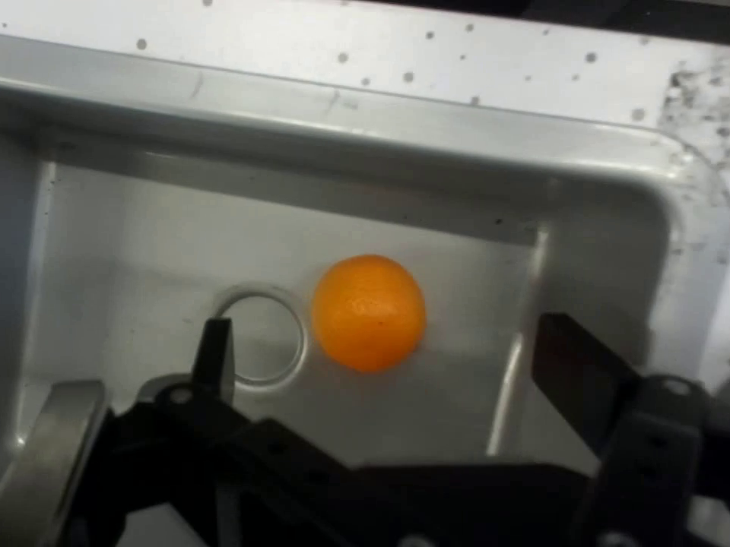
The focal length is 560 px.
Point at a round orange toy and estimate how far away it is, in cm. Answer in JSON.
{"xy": [367, 302], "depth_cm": 20.2}
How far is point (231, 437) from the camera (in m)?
0.093
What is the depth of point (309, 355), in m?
0.229
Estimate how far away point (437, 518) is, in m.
0.077
